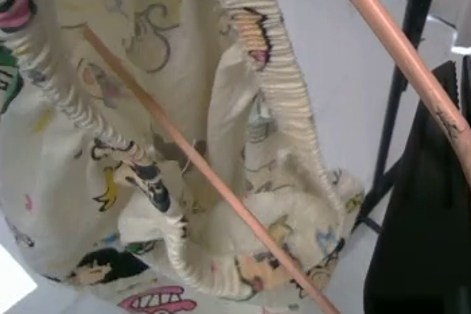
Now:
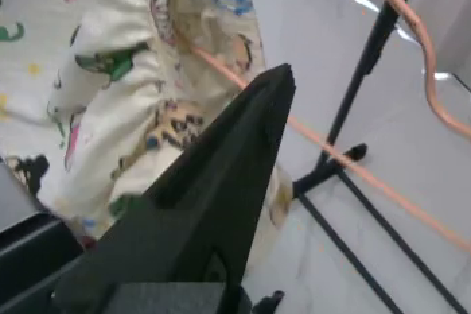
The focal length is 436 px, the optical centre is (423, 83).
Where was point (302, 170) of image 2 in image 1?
[358, 189]
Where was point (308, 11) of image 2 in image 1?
[320, 17]
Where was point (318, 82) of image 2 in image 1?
[350, 92]
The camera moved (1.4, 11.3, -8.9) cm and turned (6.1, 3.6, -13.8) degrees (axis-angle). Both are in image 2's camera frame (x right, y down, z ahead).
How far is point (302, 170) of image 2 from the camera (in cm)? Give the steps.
In image 1: (358, 189)
Lens distortion: small
Corrected for the turn = (358, 189) rotated by (-6.1, -3.6, 13.8) degrees = (297, 218)
Shift in y = 218 - 170 = 48 px
Pixels from centre = 218 - 83 = 135 px
Depth = (focal length * move down - pixels from centre * move ahead) / shift = (436 * 11.3 - 135 * (-8.9)) / 48 = (4926.8 - (-1201.5)) / 48 = 6128.3 / 48 = 127.7 cm
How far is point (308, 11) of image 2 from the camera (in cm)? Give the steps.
In image 1: (320, 17)
Lens distortion: small
Corrected for the turn = (320, 17) rotated by (-6.1, -3.6, 13.8) degrees = (306, 37)
Shift in y = 37 - 11 = 26 px
Pixels from centre = 37 - 83 = -46 px
Depth = (focal length * move down - pixels from centre * move ahead) / shift = (436 * 11.3 - (-46) * (-8.9)) / 26 = (4926.8 - 409.4) / 26 = 4517.4 / 26 = 173.7 cm
